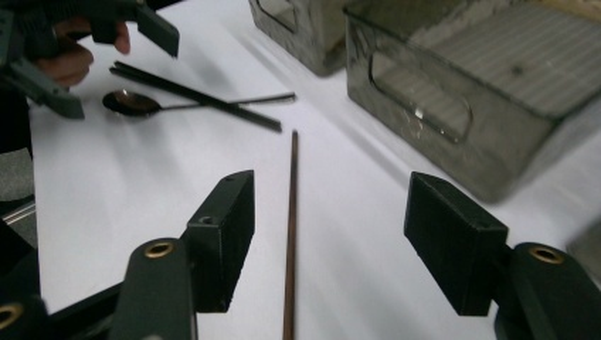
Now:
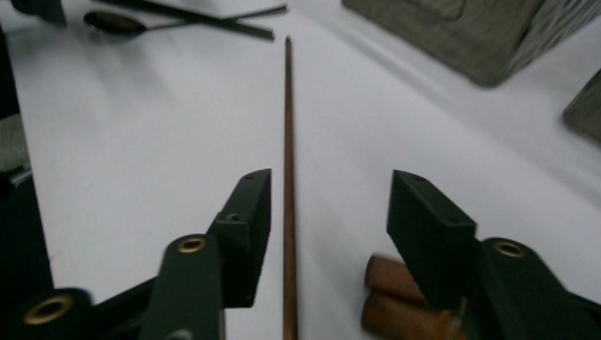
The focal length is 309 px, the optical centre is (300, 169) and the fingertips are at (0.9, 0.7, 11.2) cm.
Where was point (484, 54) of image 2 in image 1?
[486, 166]
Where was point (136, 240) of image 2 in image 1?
out of view
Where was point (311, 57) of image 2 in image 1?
[316, 154]
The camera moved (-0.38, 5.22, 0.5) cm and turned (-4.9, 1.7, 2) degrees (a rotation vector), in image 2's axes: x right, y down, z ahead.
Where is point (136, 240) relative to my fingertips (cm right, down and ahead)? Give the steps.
Same point in image 1: out of view, so can't triangulate
Estimated depth: about 17.2 cm
Right of the camera = (x - centre x) * depth / focal length = (136 - 300) * 17.2 / 309 = -9.1 cm
Down from the camera = (y - centre y) * depth / focal length = (240 - 169) * 17.2 / 309 = 4.0 cm
Offset = (right, down, depth) - fingertips = (-9.1, 4.0, 17.2) - (0.9, 0.7, 11.2) = (-10.0, 3.3, 6.0) cm
Is that point where the fingertips would close? no
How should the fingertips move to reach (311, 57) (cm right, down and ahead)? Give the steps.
Same point in image 1: (316, 154)
Lens distortion: small
Without the rotation = (316, 154) rotated by (4.9, -1.7, -2) degrees = (306, 127)
Parallax in y = 127 - 57 = 70 px
Pixels from centre = 127 - 169 = -42 px
Depth = (focal length * move down - pixels from centre * move ahead) / parallax = (309 * 5.22 - (-42) * 0.5) / 70 = (1612.98 - (-21)) / 70 = 1633.98 / 70 = 23.3 cm
Right of the camera = (x - centre x) * depth / focal length = (311 - 300) * 23.3 / 309 = 0.8 cm
Down from the camera = (y - centre y) * depth / focal length = (57 - 169) * 23.3 / 309 = -8.4 cm
Offset = (right, down, depth) - fingertips = (0.8, -8.4, 23.3) - (0.9, 0.7, 11.2) = (-0.1, -9.1, 12.1) cm
Is that point where the fingertips would close? no
